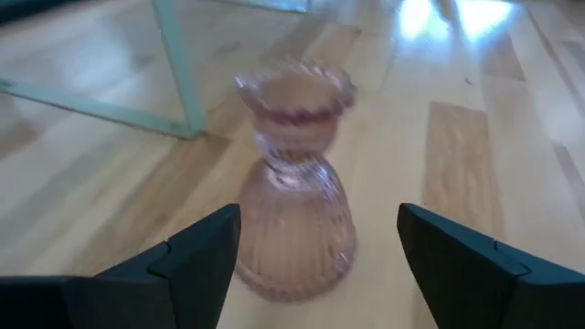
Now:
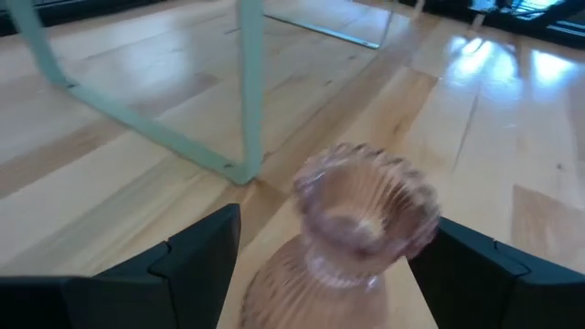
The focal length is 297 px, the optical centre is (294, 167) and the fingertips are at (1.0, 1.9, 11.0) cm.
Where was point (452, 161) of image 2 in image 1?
[377, 90]
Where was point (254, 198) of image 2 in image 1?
[203, 148]
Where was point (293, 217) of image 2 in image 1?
[245, 150]
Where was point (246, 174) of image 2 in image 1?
[190, 129]
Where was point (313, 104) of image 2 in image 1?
[247, 66]
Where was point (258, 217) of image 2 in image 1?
[206, 162]
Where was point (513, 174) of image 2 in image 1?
[429, 92]
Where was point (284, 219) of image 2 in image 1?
[231, 159]
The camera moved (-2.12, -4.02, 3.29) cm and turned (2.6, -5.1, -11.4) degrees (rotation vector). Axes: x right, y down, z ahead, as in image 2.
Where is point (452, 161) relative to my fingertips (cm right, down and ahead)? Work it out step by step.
Match in image 1: (377, 90)
Lens distortion: small
Without the rotation = (377, 90) rotated by (-2.6, 5.1, 11.4) degrees = (418, 123)
Disparity in y = 123 - 161 = -38 px
Pixels from centre = 123 - 167 = -44 px
Depth = (focal length × move down - pixels from centre × move ahead) / disparity = (297 × (-4.02) - (-44) × 3.29) / (-38) = (-1193.94 - (-144.76)) / (-38) = -1049.18 / (-38) = 27.6 cm
Right of the camera = (x - centre x) × depth / focal length = (452 - 294) × 27.6 / 297 = 14.7 cm
Down from the camera = (y - centre y) × depth / focal length = (161 - 167) × 27.6 / 297 = -0.6 cm
From the fingertips = (right, down, depth) - fingertips = (14.7, -0.6, 27.6) - (1.0, 1.9, 11.0) = (13.7, -2.5, 16.6) cm
Would the fingertips close on that exact spot? no
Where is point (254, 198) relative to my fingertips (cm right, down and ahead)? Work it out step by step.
Match in image 1: (203, 148)
Lens distortion: small
Without the rotation = (203, 148) rotated by (-2.6, 5.1, 11.4) degrees = (235, 147)
Disparity in y = 147 - 198 = -51 px
Pixels from centre = 147 - 167 = -20 px
Depth = (focal length × move down - pixels from centre × move ahead) / disparity = (297 × (-4.02) - (-20) × 3.29) / (-51) = (-1193.94 - (-65.8)) / (-51) = -1128.14 / (-51) = 22.1 cm
Right of the camera = (x - centre x) × depth / focal length = (254 - 294) × 22.1 / 297 = -3.0 cm
Down from the camera = (y - centre y) × depth / focal length = (198 - 167) × 22.1 / 297 = 2.3 cm
From the fingertips = (right, down, depth) - fingertips = (-3.0, 2.3, 22.1) - (1.0, 1.9, 11.0) = (-4.0, 0.4, 11.1) cm
Would the fingertips close on that exact spot? no
